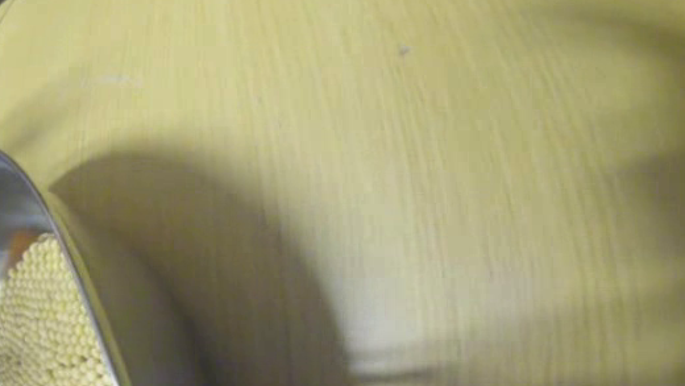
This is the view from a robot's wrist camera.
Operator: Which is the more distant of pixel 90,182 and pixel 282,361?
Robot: Pixel 90,182.
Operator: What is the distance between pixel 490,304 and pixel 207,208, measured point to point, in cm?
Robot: 11.8 centimeters.
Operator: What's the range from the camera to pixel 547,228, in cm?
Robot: 13.1 centimeters.
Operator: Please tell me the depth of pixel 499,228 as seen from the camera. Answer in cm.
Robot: 13.5 centimeters.
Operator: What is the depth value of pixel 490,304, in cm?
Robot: 12.8 centimeters.
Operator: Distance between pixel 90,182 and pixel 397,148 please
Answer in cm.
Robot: 16.1 centimeters.
